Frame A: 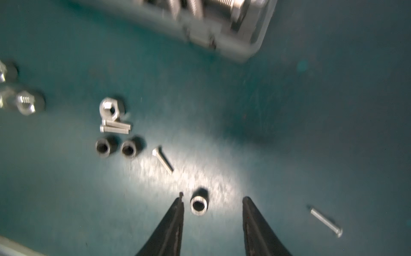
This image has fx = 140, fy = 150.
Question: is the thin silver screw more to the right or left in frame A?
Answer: left

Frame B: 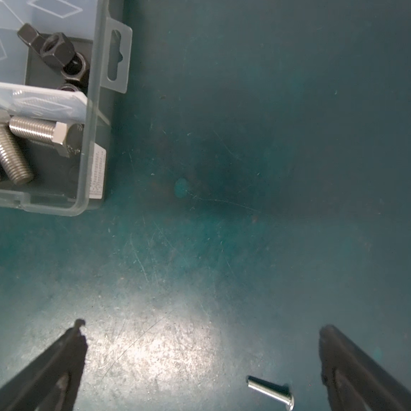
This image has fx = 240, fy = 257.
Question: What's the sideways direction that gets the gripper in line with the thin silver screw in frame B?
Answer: right

